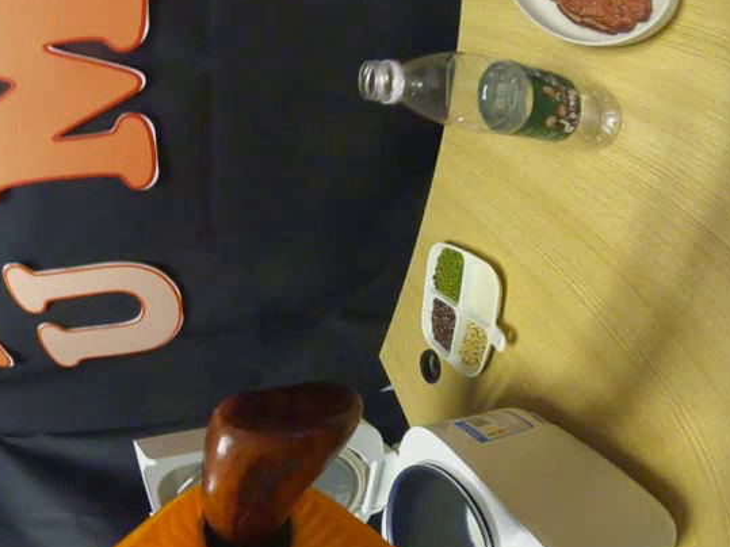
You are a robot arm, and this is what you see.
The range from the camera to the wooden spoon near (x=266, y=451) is 0.075 metres.
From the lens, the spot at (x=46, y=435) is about 0.846 metres away.
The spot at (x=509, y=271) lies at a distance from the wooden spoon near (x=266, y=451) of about 0.465 metres.
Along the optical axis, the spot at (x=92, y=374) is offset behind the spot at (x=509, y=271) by 0.274 metres.
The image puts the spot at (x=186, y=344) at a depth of 0.801 metres.
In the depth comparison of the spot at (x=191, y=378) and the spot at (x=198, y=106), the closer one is the spot at (x=198, y=106).
